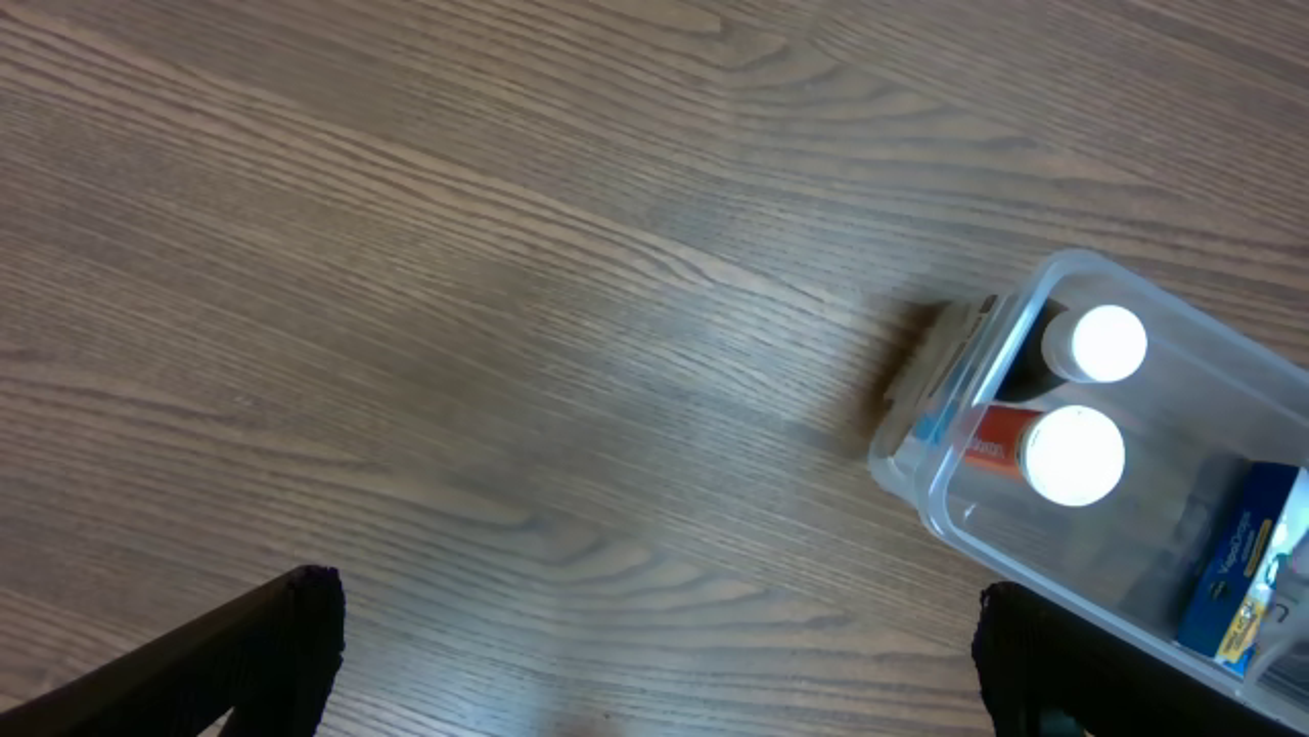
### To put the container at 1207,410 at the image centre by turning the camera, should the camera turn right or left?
right

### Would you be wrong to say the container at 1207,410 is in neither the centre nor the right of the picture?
yes

